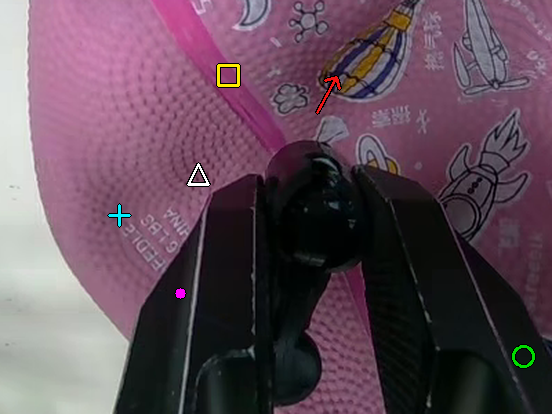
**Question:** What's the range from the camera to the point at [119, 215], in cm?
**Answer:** 9.9 cm.

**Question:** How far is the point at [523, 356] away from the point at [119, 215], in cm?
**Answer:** 6.9 cm.

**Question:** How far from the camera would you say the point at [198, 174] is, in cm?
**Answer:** 10.1 cm.

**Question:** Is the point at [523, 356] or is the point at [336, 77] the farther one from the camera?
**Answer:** The point at [336, 77].

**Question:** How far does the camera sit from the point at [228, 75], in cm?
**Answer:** 9.2 cm.

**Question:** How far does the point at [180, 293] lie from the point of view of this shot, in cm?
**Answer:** 6.8 cm.

